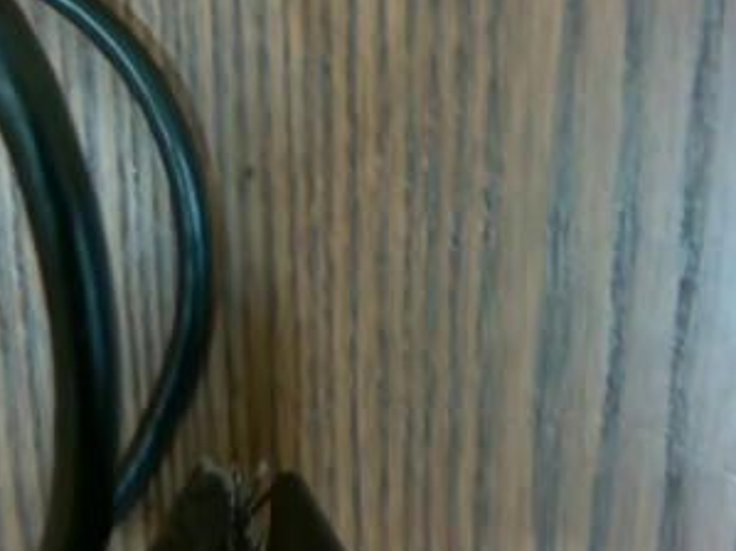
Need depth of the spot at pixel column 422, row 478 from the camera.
0.11 metres.

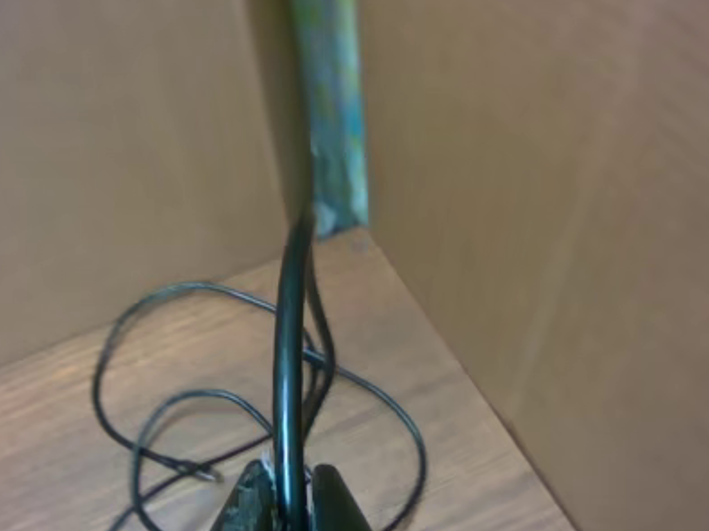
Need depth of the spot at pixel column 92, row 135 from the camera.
0.37 metres.

